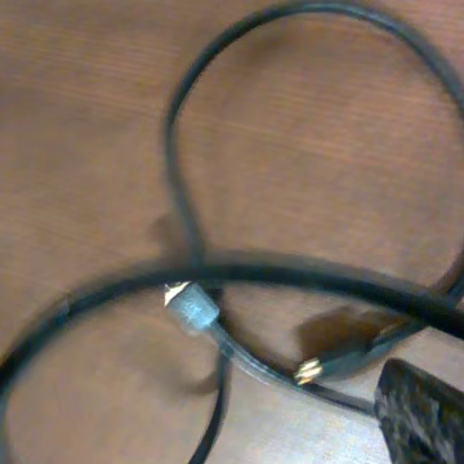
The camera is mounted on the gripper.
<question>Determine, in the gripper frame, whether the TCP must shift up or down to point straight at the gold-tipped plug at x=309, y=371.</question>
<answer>It's down in the gripper's frame.</answer>
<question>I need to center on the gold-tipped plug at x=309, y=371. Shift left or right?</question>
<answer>Should be right.</answer>
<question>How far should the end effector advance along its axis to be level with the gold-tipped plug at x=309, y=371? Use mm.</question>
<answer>Around 66 mm to go.</answer>
